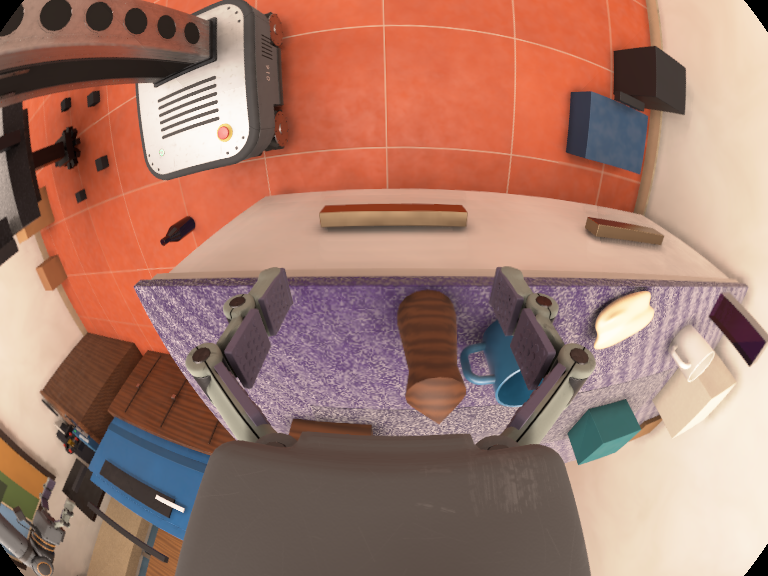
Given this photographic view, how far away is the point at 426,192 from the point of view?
0.747m

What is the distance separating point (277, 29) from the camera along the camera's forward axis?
50.5 cm

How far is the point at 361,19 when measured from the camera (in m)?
0.539

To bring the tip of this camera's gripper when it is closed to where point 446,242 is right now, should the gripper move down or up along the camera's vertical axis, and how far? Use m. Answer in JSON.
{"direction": "up", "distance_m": 0.075}

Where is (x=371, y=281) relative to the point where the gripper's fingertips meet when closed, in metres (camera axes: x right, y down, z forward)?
(-0.018, -0.006, 0.182)

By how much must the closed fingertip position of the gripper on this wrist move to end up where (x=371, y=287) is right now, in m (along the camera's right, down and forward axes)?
(-0.017, 0.001, 0.176)

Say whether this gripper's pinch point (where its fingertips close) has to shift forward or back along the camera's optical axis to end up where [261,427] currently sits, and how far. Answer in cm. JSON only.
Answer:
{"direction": "back", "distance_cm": 7.1}

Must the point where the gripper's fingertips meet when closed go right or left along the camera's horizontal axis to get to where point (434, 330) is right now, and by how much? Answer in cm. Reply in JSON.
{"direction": "right", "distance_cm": 4.6}

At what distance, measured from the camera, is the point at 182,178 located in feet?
2.656

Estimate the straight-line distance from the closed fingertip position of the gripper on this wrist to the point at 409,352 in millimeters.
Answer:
143

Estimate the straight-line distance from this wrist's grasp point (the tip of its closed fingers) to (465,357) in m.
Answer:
0.217

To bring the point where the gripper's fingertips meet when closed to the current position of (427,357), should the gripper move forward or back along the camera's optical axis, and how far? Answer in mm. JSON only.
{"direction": "forward", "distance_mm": 105}

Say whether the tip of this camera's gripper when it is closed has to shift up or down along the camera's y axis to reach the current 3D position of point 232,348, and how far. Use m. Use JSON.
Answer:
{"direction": "down", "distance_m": 0.023}

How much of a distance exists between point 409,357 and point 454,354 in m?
0.044

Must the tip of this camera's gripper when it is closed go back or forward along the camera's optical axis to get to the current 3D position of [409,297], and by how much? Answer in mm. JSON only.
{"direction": "forward", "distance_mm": 176}

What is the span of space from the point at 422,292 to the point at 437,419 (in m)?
0.145

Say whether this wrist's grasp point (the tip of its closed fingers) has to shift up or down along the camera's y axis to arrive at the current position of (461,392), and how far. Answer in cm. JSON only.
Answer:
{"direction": "down", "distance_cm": 9.3}

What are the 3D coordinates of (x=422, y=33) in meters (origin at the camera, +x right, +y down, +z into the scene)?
(0.112, -0.738, 0.562)

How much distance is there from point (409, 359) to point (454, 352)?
1.75 inches

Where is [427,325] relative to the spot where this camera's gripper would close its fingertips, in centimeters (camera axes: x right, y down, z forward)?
(4.0, 3.9, 13.3)
